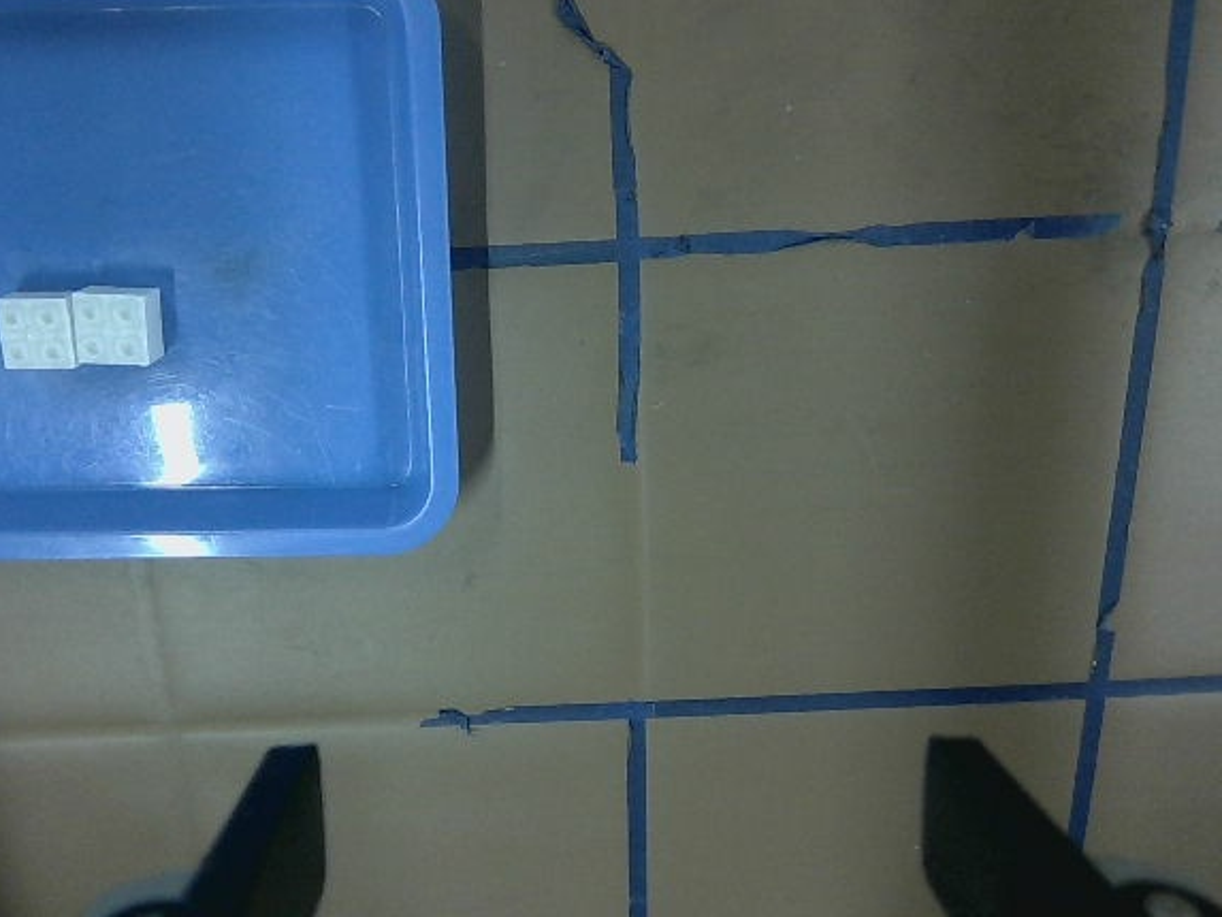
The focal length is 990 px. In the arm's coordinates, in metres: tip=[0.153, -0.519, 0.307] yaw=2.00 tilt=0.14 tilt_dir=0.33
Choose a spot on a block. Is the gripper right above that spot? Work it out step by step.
Block: at (116, 318)
Spot straight below the gripper: (580, 375)
Gap right in the picture: about -0.205 m
Gap up in the picture: about 0.032 m
Picture right, in the arm's axes = (cos(yaw), sin(yaw)) = (cos(2.00), sin(2.00)) = (-0.416, 0.909)
Picture up, in the arm's axes = (-sin(yaw), cos(yaw)) = (-0.909, -0.416)
Move = gap right * picture right + gap up * picture up = -0.205 * (-0.416, 0.909) + 0.032 * (-0.909, -0.416) = (0.056, -0.200) m
New position = tip + move = (0.153, -0.519) + (0.056, -0.200) = (0.209, -0.719) m
Length of the move = sqrt(0.056^2 + (-0.200)^2) = 0.208 m
Lined up (within 0.02 m)? 0.208 >= 0.02, so no
